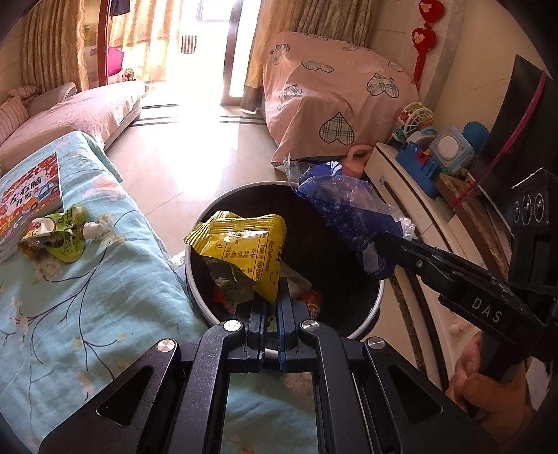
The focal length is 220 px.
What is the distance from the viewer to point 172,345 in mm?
64

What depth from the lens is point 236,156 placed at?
127.1 cm

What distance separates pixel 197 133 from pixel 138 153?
1.537 ft

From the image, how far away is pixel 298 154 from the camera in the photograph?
3.577ft

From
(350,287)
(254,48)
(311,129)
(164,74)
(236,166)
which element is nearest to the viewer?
(350,287)

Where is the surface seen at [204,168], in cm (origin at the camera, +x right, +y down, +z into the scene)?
(-36.3, -34.1, 114.6)

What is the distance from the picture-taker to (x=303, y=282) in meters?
0.319

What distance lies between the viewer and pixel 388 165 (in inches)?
37.31

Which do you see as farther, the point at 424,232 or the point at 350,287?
the point at 424,232

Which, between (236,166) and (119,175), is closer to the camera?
(119,175)

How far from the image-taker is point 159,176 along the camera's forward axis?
3.431 ft

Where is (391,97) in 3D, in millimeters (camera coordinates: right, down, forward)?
(663, -710, 861)

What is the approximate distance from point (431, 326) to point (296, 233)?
829 millimetres

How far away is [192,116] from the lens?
1643 mm

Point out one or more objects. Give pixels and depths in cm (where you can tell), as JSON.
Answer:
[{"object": "colourful book", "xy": [28, 199]}, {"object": "light blue floral bedspread", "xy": [87, 279], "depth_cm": 16.3}, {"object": "crumpled blue plastic bag", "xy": [345, 210], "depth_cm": 14.5}, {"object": "yellow snack wrapper", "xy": [244, 244], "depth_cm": 10.3}, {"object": "trash bin", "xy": [370, 307], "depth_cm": 18.1}, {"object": "green juice pouch", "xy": [56, 238]}]

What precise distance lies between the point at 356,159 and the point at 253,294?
125.4cm

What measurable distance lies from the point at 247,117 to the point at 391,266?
1901 mm

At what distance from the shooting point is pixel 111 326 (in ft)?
0.468
